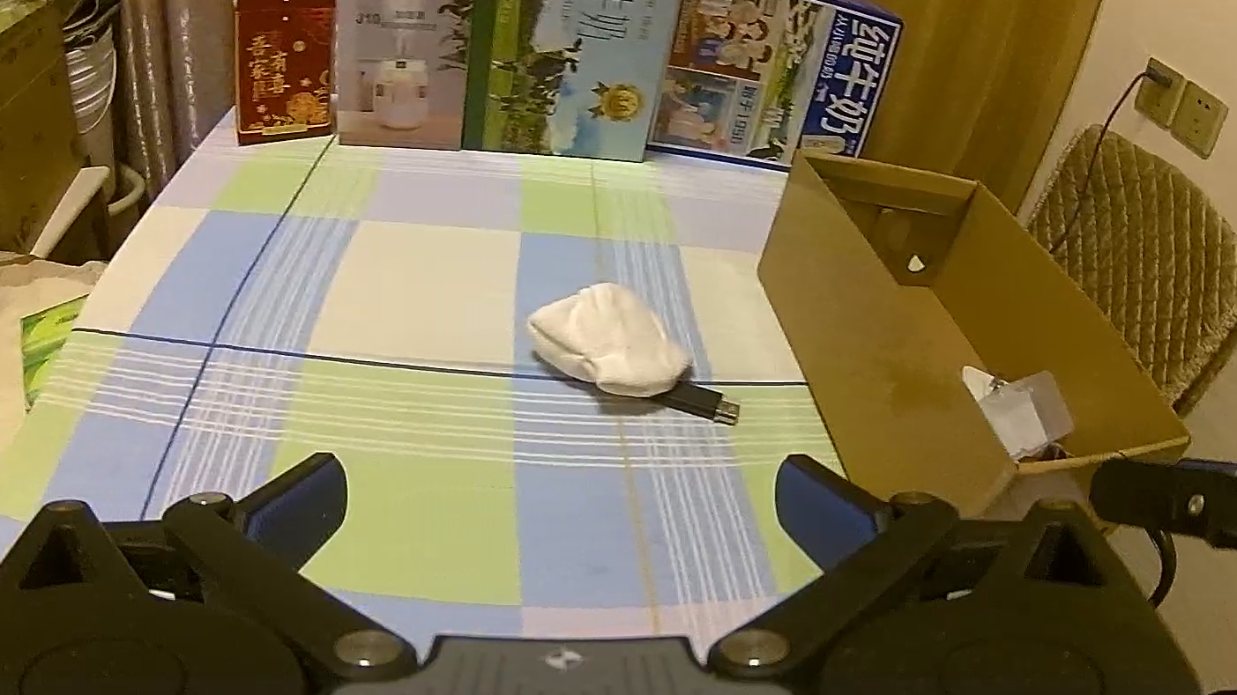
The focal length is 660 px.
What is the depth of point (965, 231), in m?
0.563
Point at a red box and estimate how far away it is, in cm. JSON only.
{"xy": [286, 65], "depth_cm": 61.1}
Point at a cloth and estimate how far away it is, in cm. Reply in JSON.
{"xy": [606, 340], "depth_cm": 43.4}
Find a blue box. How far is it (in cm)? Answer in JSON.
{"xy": [783, 68], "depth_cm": 69.6}
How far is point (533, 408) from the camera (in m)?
0.434
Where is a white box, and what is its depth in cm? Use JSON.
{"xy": [404, 59], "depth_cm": 62.1}
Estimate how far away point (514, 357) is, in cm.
46.8
